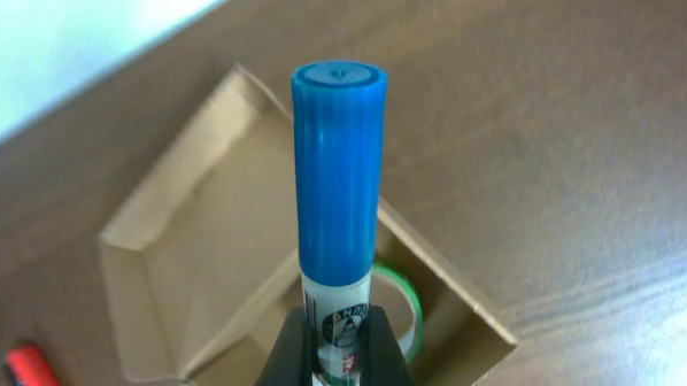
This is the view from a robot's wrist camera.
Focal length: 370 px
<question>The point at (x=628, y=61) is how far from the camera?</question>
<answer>roughly 12.2 inches</answer>
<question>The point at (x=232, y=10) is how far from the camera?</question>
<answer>roughly 15.3 inches</answer>
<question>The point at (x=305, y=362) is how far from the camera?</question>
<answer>roughly 2.7 inches</answer>
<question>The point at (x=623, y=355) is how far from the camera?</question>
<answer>roughly 11.9 inches</answer>
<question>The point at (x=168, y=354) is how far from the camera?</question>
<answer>roughly 11.1 inches</answer>
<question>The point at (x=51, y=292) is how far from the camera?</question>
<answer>roughly 16.7 inches</answer>
